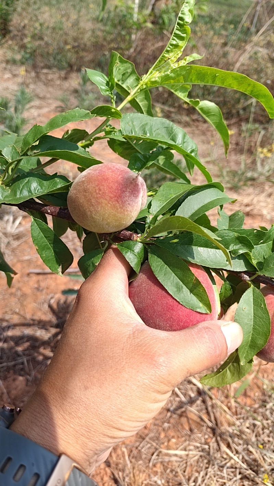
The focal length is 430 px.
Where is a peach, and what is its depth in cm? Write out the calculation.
Position in the image: (167, 304)
Edges: (129, 294), (217, 310)
Apparent size = sqrt((217 - 129)^2 + (310 - 294)^2) = 89 px
Physical size: about 5.9 cm
Depth = focal length * physical size / apparent size = 430 * 5.9 / 89 = 28.5 cm
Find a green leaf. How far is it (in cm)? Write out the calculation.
Position in the image: (203, 252)
Edges: (157, 239), (254, 269)
Apparent size = sqrt((254 - 157)^2 + (269 - 239)^2) = 102 px
Physical size: about 6.5 cm
Depth = focal length * physical size / apparent size = 430 * 6.5 / 102 = 27.4 cm
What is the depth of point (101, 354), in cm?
27.2
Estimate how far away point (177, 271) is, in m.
0.273
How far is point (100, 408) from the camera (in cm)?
26.7
